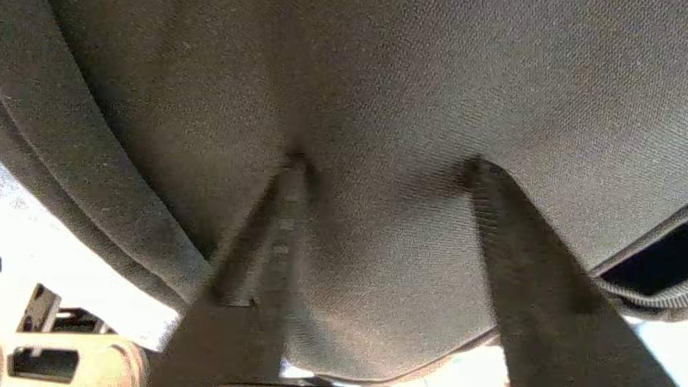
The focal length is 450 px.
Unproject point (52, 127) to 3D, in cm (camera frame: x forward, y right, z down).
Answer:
(12.3, -7.9, -1.8)

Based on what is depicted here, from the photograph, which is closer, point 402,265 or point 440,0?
point 440,0

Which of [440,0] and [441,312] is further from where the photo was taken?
[441,312]

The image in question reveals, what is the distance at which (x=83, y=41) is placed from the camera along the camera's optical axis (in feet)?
0.400

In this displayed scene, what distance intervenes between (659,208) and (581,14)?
0.274 ft

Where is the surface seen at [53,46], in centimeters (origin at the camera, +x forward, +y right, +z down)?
(11.9, -7.6, -3.8)

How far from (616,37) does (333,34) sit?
0.070 m

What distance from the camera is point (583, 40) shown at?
0.111 m

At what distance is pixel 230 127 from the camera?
13.1cm

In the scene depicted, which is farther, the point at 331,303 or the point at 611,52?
the point at 331,303

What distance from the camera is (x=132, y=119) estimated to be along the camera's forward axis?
0.437 ft

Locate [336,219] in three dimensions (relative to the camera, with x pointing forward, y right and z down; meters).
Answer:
(0.143, -0.002, 0.008)

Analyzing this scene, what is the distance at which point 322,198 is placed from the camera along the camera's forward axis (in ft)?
0.459

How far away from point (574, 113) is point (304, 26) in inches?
3.06

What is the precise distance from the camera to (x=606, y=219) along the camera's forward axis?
0.151m

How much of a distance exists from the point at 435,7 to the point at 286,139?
5.4 cm

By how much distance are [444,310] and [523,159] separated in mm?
69

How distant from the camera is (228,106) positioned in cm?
12.7

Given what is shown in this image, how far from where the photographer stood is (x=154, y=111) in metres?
0.131

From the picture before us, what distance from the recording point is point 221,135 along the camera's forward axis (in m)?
0.133

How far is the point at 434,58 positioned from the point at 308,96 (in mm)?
35
